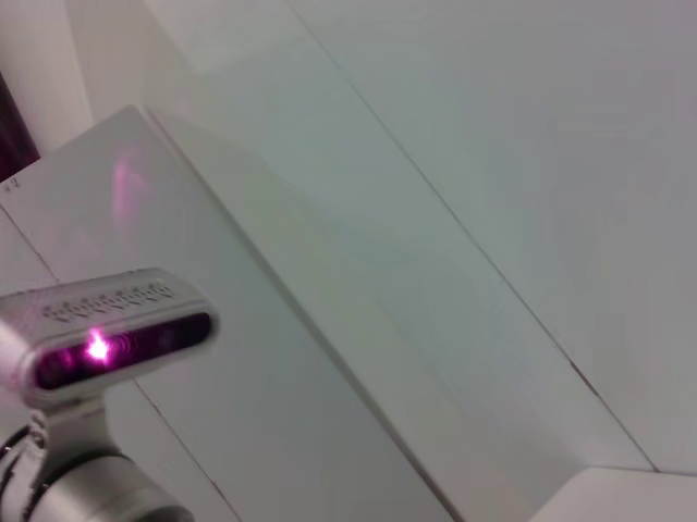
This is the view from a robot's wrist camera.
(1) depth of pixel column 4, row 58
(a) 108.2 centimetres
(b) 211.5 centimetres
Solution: b
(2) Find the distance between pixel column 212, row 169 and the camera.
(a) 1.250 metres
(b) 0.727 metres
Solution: a
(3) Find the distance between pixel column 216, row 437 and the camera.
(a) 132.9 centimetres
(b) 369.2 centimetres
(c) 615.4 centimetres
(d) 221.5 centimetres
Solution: a
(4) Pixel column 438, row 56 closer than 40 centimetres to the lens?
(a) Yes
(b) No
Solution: b
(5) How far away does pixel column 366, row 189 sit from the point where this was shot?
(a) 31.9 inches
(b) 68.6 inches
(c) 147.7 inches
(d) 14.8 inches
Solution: a
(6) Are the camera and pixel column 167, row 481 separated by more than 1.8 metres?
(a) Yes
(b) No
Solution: b
